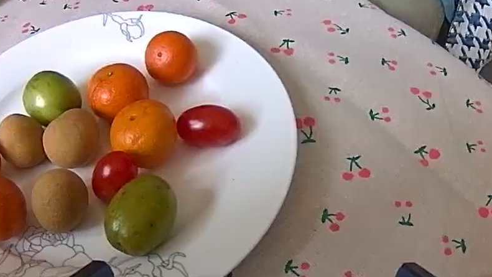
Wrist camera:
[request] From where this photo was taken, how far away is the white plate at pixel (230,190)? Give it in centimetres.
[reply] 20.9 centimetres
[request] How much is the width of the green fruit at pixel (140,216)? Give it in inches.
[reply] 1.1 inches
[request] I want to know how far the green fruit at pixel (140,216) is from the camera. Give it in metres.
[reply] 0.179 metres
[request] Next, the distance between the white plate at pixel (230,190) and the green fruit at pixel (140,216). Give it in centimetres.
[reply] 4.6 centimetres
